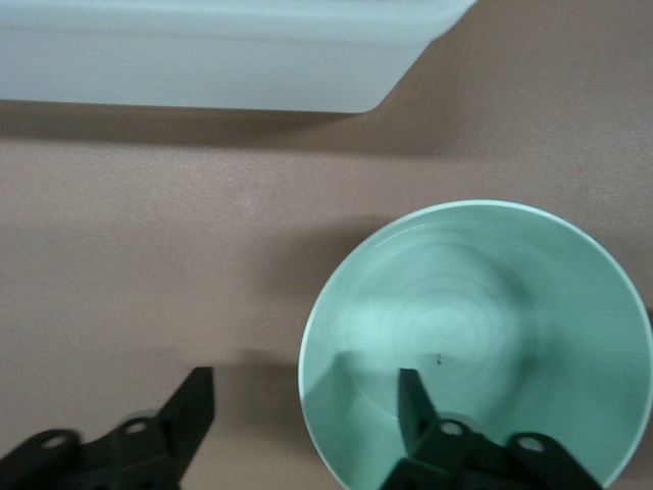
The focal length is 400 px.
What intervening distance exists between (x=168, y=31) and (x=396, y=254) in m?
0.120

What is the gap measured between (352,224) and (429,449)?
99 mm

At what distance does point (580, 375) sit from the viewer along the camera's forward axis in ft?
0.510

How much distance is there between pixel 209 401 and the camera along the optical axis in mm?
154

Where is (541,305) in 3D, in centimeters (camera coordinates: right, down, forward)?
(9.1, 2.4, 16.9)

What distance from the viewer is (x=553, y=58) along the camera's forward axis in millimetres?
168

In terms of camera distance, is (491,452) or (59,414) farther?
(59,414)

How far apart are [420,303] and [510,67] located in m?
0.109

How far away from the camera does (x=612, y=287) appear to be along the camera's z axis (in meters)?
0.136

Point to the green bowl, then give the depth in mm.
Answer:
(490, 317), 177 mm

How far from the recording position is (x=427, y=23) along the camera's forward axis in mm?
73

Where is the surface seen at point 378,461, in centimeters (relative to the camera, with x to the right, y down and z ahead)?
(1.9, 8.5, 15.8)

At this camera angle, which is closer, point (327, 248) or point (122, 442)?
point (122, 442)

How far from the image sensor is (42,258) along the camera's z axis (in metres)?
0.179

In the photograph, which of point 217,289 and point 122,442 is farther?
point 217,289

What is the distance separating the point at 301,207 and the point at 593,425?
14.2cm

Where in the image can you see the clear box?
(205, 50)

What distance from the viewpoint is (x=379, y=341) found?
0.179 m

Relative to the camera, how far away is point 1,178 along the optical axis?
176 millimetres
